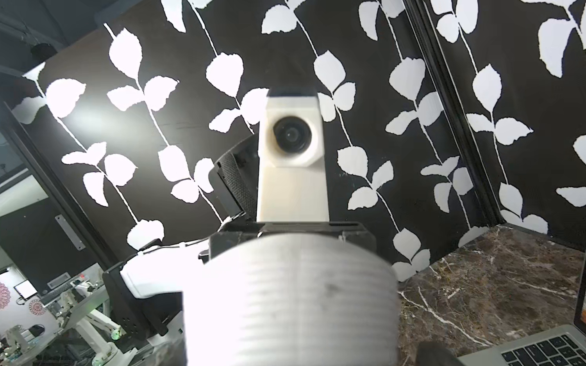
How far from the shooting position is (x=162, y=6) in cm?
64.5

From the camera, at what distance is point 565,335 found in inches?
15.78

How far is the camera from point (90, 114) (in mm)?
658

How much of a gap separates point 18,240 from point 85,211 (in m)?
0.196

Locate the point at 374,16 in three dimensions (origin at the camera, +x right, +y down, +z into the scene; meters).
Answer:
(0.206, -0.389, 0.687)

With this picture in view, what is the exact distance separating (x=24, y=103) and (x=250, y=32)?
1.827 ft

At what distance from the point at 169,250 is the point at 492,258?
722mm

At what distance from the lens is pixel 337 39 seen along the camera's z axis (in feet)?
2.245

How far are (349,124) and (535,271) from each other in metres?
0.515

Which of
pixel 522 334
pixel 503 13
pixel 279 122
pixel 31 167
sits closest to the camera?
pixel 279 122

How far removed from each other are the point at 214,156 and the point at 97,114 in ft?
0.943

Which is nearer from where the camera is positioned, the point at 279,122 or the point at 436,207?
the point at 279,122

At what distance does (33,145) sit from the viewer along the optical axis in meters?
0.654

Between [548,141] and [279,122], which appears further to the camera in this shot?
[548,141]

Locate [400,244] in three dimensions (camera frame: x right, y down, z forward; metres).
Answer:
(0.320, 0.172, 0.762)

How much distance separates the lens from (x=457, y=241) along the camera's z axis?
0.771m

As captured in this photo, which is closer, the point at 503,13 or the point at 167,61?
the point at 503,13

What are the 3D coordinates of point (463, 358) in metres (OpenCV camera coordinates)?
(0.310, 0.297, 0.451)

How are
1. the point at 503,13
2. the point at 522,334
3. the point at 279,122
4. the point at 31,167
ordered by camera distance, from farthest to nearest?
the point at 31,167, the point at 503,13, the point at 522,334, the point at 279,122

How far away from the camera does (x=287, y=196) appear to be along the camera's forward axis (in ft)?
0.445

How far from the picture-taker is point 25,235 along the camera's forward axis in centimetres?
70.0

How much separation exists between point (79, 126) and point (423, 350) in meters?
0.823

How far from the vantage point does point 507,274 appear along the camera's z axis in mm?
565
